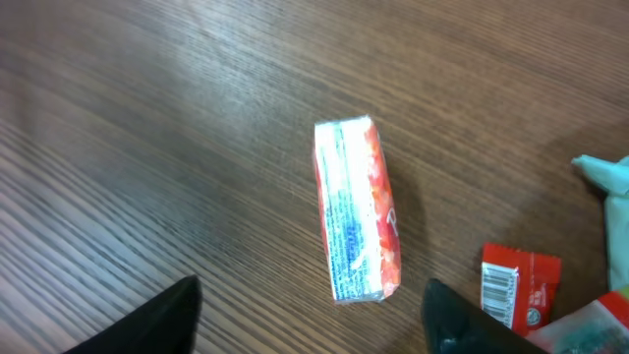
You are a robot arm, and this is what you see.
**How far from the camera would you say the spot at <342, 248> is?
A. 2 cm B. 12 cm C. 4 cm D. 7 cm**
B

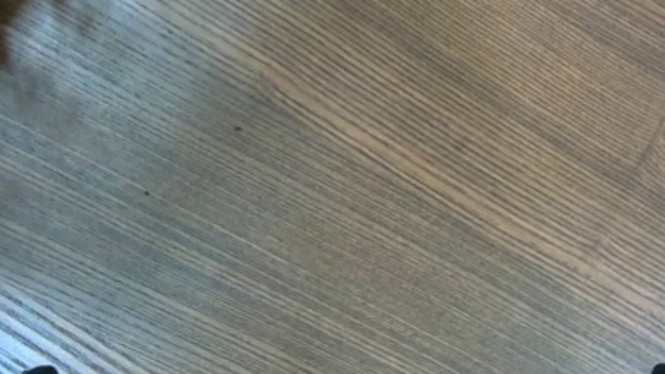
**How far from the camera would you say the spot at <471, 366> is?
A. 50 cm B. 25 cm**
B

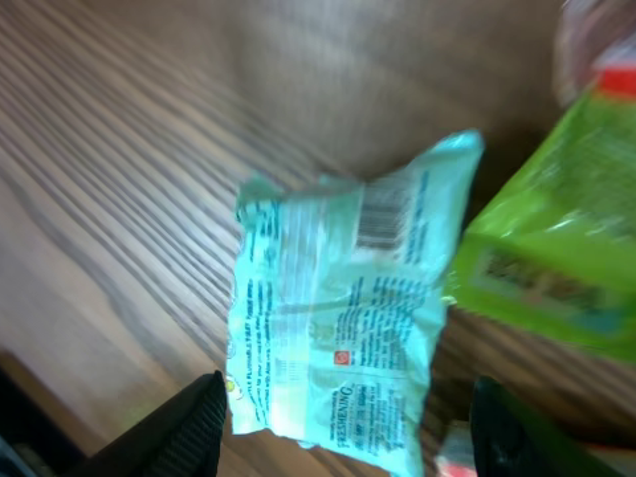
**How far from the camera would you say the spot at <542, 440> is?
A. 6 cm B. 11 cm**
A

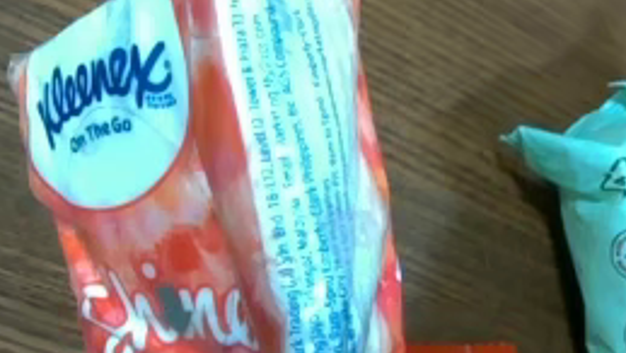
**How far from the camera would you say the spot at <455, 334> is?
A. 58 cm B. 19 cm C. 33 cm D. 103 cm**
B

